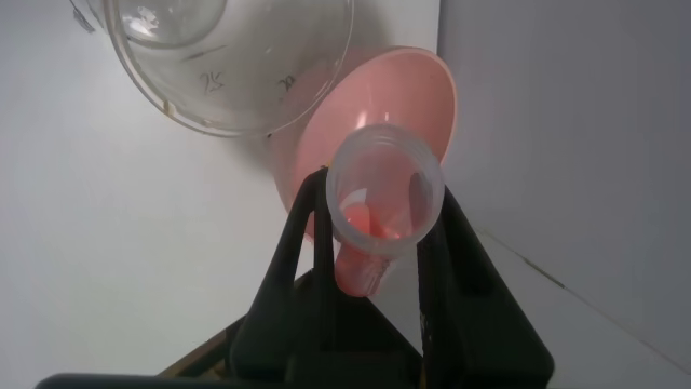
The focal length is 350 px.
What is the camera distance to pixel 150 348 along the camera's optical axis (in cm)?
30.6

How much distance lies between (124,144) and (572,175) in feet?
1.068

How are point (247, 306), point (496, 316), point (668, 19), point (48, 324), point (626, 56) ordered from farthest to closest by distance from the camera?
1. point (247, 306)
2. point (48, 324)
3. point (626, 56)
4. point (668, 19)
5. point (496, 316)

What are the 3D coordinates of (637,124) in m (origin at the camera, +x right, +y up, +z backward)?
(0.192, 0.048, -0.226)

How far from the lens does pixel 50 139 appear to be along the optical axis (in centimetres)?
18.0

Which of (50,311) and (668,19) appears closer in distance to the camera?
(668,19)

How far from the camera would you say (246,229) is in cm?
30.2

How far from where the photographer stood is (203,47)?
20.2cm

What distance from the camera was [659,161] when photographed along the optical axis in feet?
0.746

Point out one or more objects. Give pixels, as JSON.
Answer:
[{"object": "clear red-pigment tube", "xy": [380, 205]}]

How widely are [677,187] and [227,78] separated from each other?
0.300 meters

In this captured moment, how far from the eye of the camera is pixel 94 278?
9.36 inches

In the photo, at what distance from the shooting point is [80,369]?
272 mm

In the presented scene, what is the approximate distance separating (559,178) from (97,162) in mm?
339

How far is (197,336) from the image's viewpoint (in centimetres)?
33.5

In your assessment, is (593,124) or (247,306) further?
(247,306)

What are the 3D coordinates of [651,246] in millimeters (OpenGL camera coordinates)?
(233, -37, -262)

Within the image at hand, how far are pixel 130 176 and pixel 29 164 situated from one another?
4.7 centimetres
